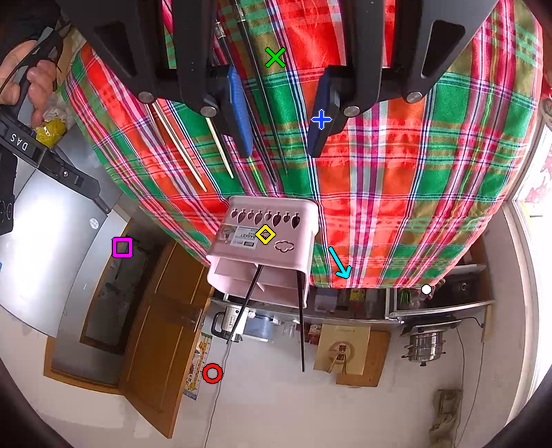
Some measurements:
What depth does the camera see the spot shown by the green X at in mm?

162 millimeters

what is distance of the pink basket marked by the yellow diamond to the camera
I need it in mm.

293 millimeters

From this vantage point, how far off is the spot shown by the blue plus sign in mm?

84 millimeters

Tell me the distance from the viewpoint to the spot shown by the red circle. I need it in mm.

1305 millimeters

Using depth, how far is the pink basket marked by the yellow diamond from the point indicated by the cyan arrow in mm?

321 millimeters

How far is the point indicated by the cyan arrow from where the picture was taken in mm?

505 millimeters

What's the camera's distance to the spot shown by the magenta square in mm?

3164 millimeters

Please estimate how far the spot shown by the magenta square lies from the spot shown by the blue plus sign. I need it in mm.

4339 millimeters

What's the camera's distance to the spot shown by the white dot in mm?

934 millimeters

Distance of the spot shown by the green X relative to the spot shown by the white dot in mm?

1310 millimeters

